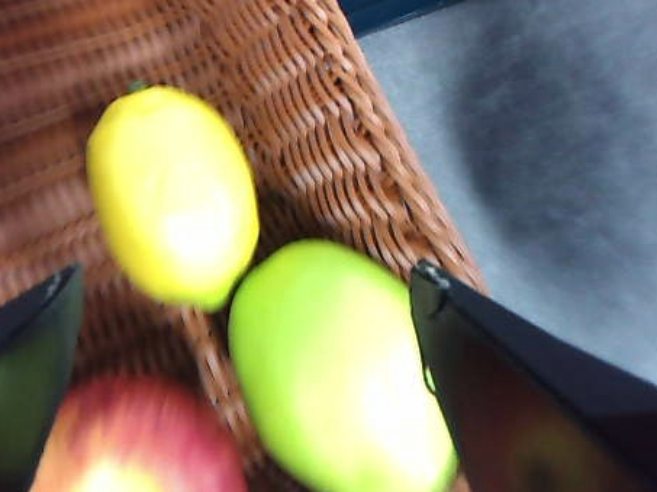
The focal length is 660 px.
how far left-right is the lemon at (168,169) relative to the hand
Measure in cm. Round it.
left: 3 centimeters
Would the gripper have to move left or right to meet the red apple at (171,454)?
left
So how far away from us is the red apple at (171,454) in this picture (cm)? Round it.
19 centimeters
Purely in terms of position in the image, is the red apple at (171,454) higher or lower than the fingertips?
lower
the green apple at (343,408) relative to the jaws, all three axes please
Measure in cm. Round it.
right: 2 centimeters; down: 1 centimeter; back: 3 centimeters
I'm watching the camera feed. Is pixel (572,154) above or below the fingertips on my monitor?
above
